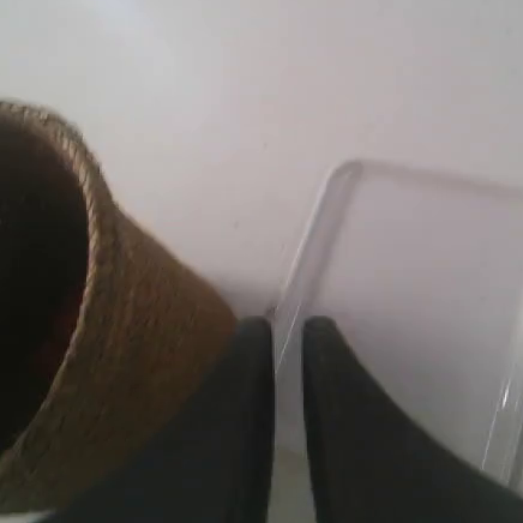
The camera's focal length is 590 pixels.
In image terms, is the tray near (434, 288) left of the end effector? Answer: no
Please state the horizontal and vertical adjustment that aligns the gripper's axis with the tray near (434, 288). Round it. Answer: 13 centimetres to the right, then 15 centimetres down
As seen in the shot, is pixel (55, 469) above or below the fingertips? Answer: below
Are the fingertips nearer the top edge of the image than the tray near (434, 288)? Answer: no
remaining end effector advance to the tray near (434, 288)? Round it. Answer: around 32 centimetres
